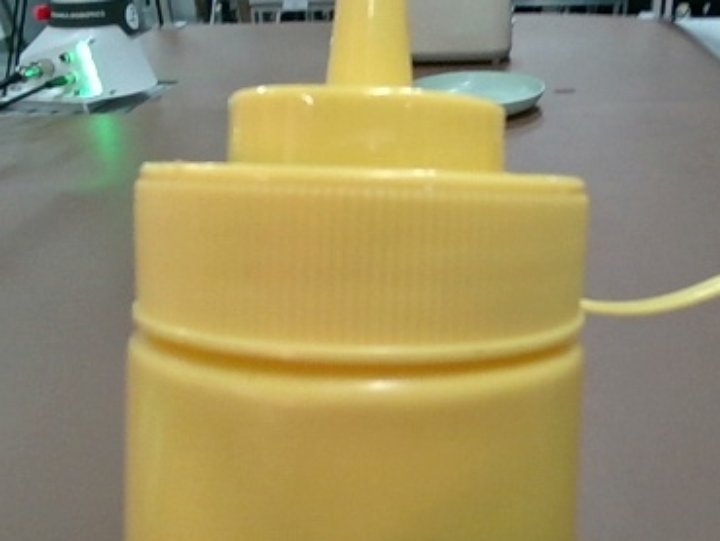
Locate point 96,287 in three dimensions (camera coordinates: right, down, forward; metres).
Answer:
(-0.215, 0.013, 0.637)

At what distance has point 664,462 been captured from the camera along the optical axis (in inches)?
15.64

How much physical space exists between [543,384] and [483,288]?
1.6 centimetres

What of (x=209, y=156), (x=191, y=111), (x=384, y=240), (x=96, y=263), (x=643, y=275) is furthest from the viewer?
(x=191, y=111)

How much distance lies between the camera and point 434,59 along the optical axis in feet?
4.234

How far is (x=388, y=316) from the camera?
78 millimetres

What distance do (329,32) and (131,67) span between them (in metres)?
0.594

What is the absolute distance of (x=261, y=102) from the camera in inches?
3.60

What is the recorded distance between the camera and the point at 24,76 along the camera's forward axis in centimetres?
117.2

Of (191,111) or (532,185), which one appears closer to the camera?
(532,185)

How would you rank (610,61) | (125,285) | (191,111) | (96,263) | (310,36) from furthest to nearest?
(310,36)
(610,61)
(191,111)
(96,263)
(125,285)

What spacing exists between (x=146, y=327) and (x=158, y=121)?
105.5 cm

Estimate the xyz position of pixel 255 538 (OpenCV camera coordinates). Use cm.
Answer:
(-1.1, 2.9, 8.2)

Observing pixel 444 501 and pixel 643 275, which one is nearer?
pixel 444 501

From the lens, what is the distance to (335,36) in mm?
99

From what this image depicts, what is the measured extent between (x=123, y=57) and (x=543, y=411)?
3.947 ft

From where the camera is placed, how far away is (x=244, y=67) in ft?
4.557

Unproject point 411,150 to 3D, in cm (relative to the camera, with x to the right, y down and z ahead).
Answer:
(0.6, -1.4, 8.9)

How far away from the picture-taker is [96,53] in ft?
3.755

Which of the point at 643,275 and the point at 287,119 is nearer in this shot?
the point at 287,119

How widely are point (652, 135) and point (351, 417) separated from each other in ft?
2.987

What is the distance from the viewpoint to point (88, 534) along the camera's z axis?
39.2 centimetres

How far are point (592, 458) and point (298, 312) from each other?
367 millimetres
